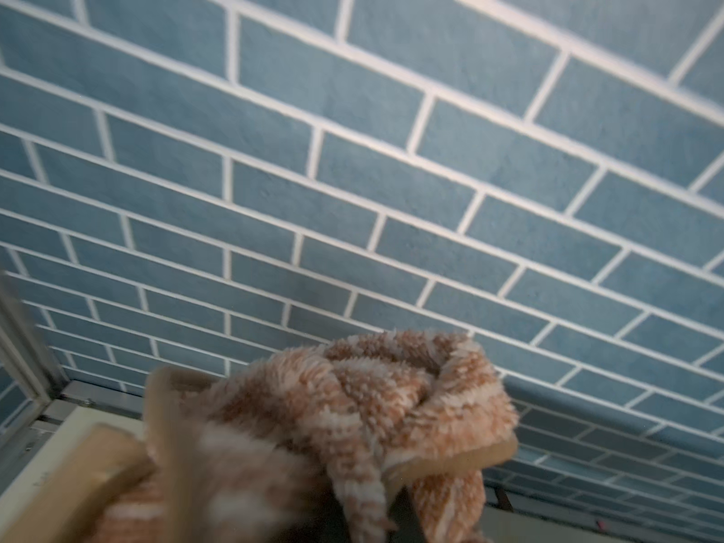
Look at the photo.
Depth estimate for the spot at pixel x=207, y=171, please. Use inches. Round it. 10 in
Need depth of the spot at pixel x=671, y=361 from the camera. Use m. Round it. 0.29 m
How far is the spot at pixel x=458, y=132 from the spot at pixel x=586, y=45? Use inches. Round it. 3 in
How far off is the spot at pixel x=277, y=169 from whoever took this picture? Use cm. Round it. 24 cm
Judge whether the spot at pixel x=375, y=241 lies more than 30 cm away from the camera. Nope
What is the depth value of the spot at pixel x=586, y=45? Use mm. 169 mm
